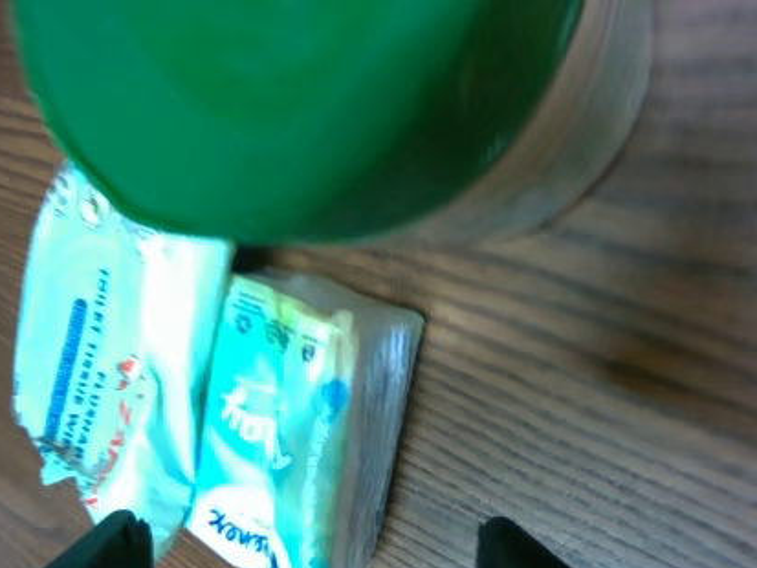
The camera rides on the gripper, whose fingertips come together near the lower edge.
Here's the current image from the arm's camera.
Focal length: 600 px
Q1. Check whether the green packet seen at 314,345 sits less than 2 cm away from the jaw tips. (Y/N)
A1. N.

